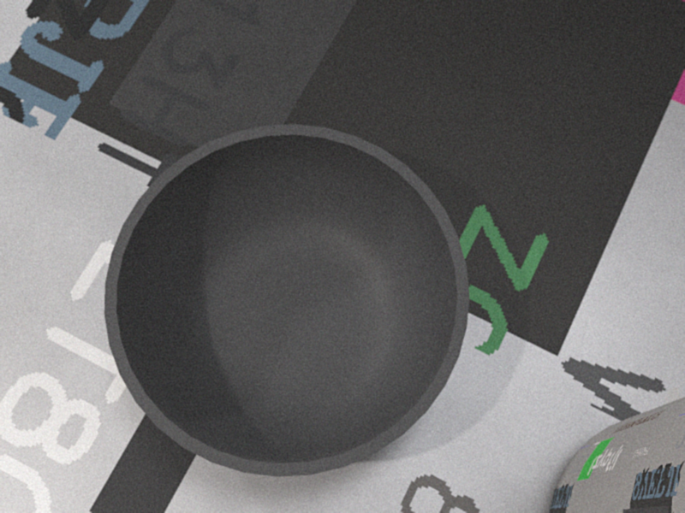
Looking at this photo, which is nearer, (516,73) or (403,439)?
(403,439)

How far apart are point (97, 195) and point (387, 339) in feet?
0.313

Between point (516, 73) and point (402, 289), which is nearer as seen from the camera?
point (402, 289)

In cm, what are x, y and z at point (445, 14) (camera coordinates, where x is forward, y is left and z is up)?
(27.6, -3.3, 7.7)

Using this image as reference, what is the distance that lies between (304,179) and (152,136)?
0.053 meters

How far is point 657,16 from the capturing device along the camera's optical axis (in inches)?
10.91

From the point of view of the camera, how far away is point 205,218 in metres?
0.241

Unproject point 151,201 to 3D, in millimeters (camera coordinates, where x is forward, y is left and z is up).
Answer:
(222, 49, 14)

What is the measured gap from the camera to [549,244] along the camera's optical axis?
0.254m

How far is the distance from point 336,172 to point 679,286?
104 millimetres

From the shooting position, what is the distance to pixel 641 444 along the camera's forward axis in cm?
17.5

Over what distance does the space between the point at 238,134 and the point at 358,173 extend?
34 mm

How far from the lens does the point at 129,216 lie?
22.1 centimetres

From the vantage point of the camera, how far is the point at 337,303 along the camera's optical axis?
243 mm

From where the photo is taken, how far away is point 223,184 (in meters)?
0.239

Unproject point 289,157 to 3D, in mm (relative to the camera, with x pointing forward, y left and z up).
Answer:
(237, 14, 27)

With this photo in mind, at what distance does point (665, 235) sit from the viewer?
0.255 metres

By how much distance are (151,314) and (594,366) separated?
0.401ft

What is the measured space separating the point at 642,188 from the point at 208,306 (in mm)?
132

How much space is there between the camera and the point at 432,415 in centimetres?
23.8

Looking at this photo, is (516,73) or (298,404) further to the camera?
(516,73)
